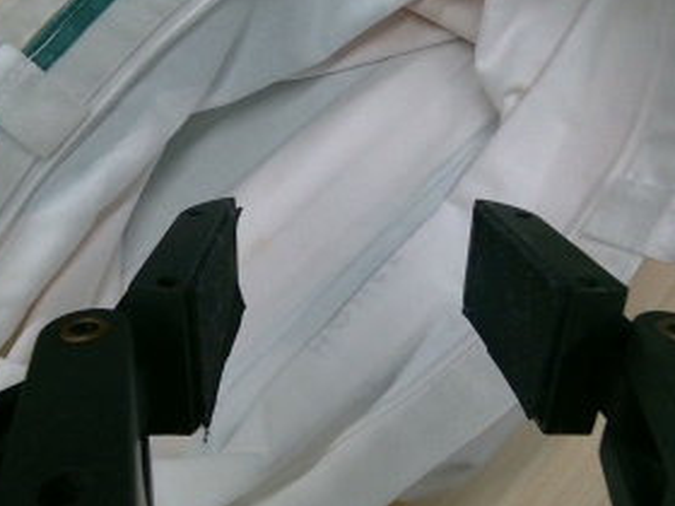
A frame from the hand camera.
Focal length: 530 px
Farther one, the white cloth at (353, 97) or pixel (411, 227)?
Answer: The white cloth at (353, 97), it's more distant.
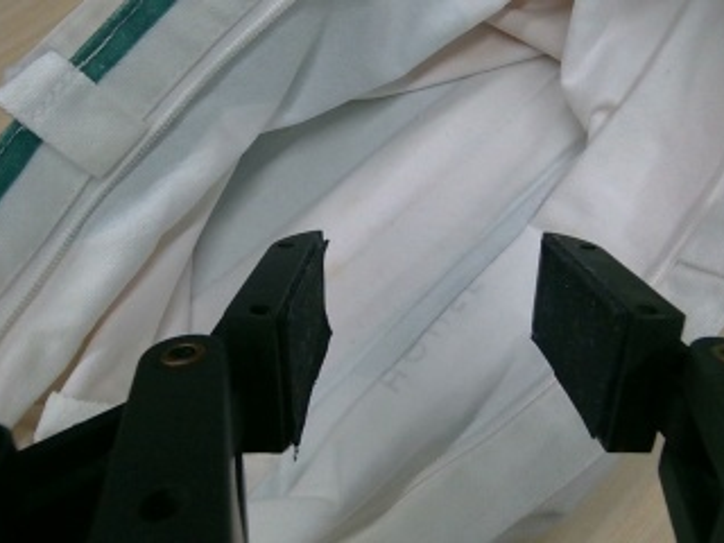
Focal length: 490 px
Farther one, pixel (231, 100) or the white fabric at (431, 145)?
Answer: The white fabric at (431, 145), it's more distant.
